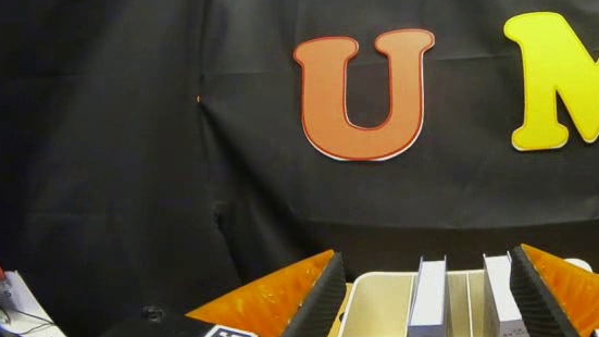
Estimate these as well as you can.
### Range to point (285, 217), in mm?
I'd estimate 771mm.

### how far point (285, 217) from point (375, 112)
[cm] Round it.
Roughly 34cm in a straight line.

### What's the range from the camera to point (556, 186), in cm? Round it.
49cm, roughly.

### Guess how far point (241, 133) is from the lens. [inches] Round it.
Maybe 29in.

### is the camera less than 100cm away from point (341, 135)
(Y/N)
Y

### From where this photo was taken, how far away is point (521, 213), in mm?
Maybe 531mm.

